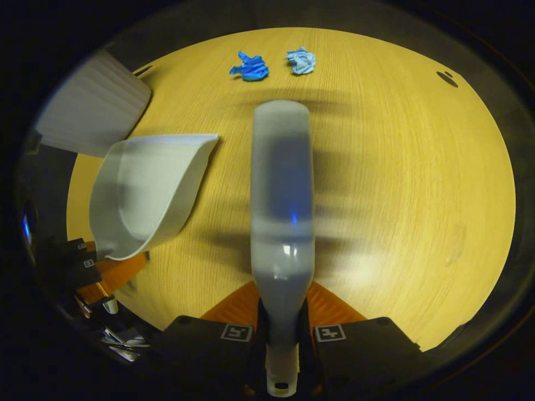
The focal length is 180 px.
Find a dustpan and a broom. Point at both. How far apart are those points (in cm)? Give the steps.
Dustpan: pixel (146, 195), depth ≈ 18.5 cm
Broom: pixel (281, 189), depth ≈ 9.2 cm
Offset across the image ≈ 17.7 cm
Depth offset = 18.5 − 9.2 = 9.3 cm
Total distance = √(offset across the image² + depth offset²) = √(17.7² + 9.3²) = 20.0 cm
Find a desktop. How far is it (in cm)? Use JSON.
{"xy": [413, 184], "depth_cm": 14.7}
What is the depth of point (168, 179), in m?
0.18
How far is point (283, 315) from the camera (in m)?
0.09
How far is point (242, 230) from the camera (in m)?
0.17
